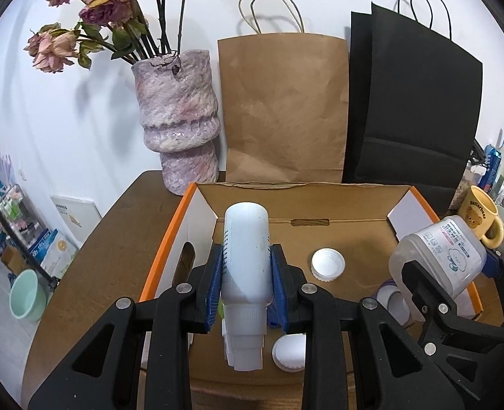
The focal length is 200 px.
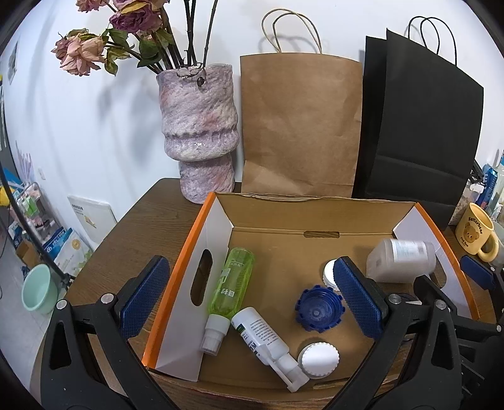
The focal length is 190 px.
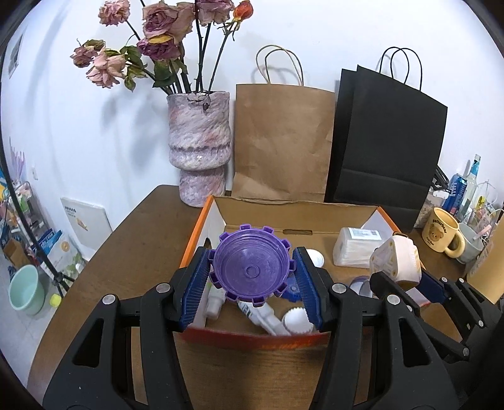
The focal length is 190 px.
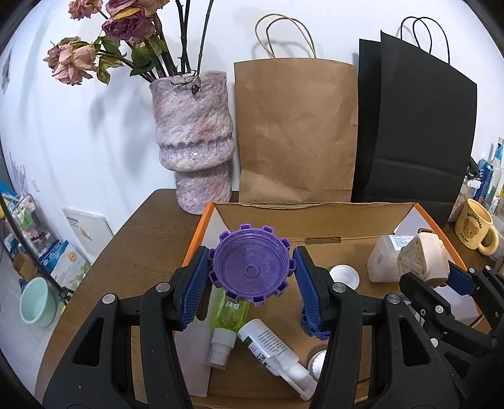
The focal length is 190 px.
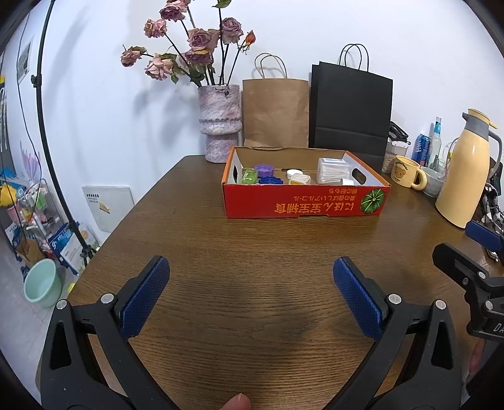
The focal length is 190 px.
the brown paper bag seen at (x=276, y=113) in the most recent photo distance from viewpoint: 0.536 meters.
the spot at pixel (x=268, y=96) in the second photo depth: 0.279 meters.
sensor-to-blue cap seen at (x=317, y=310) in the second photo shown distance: 0.168 meters.
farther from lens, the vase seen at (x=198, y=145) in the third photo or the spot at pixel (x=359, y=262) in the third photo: The vase seen at (x=198, y=145) in the third photo.
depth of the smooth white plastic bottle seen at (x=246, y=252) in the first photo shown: 0.104 meters.
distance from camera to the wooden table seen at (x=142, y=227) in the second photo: 0.299 meters.
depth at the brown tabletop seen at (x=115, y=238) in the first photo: 0.269 meters.
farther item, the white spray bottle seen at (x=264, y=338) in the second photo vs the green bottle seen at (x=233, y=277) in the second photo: The green bottle.
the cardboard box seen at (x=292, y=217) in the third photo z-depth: 0.344 meters.
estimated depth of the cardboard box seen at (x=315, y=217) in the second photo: 0.267 meters.
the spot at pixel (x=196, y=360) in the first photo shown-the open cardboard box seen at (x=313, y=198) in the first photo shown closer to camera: The spot at pixel (x=196, y=360) in the first photo shown.
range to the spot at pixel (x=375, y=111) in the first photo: 0.213 meters.
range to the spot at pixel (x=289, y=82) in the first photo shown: 0.252 meters.
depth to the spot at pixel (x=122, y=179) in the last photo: 0.770 meters.
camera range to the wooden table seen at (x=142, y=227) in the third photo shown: 0.341 meters.
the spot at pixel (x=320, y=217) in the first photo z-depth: 0.285 meters.
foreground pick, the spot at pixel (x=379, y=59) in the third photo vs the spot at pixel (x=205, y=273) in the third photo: The spot at pixel (x=205, y=273) in the third photo.
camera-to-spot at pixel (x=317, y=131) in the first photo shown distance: 0.283 meters.
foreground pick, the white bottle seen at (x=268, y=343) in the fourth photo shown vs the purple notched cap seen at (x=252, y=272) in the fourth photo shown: The purple notched cap.
